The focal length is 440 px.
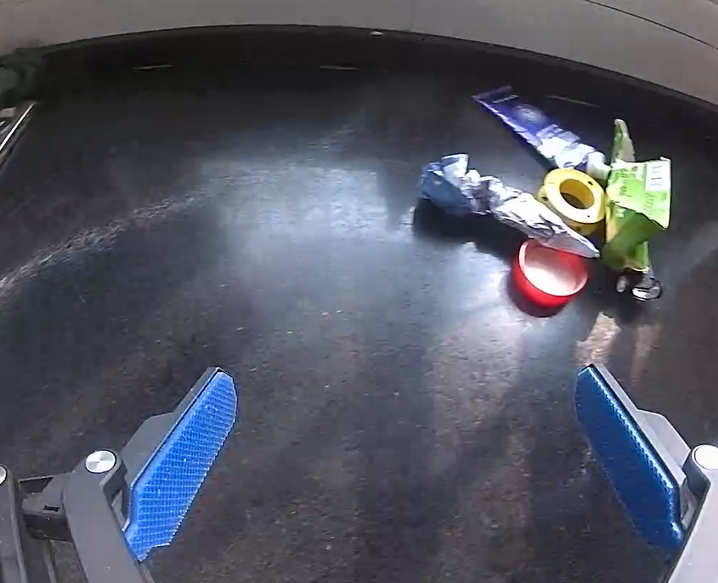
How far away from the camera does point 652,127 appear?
38.3cm

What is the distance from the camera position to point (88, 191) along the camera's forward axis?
321mm

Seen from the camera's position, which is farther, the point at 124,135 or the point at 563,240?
the point at 124,135

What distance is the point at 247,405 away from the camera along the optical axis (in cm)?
24.6

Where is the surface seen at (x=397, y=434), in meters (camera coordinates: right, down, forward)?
(0.021, 0.083, 0.240)

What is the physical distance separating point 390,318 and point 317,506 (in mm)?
125

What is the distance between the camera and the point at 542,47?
1.183 feet

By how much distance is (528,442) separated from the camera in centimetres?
23.6

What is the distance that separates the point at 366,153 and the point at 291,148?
2.46 inches

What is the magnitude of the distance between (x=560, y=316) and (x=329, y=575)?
221 millimetres

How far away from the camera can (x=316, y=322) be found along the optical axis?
0.894 ft

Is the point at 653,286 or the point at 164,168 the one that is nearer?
the point at 653,286

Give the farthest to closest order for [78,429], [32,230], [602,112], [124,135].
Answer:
[602,112] > [124,135] > [32,230] > [78,429]

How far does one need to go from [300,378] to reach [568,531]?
0.19m

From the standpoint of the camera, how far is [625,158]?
30.5cm

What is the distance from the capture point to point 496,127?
363 millimetres

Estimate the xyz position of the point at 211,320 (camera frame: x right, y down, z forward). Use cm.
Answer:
(-9.6, 2.0, 27.0)

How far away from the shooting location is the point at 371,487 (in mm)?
225

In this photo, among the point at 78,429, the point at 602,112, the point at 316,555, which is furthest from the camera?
the point at 602,112

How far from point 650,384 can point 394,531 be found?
0.650ft

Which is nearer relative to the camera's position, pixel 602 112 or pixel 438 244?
pixel 438 244

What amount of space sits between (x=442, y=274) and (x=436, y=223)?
0.04 meters

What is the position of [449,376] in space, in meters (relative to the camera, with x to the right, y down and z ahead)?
(0.054, 0.052, 0.257)
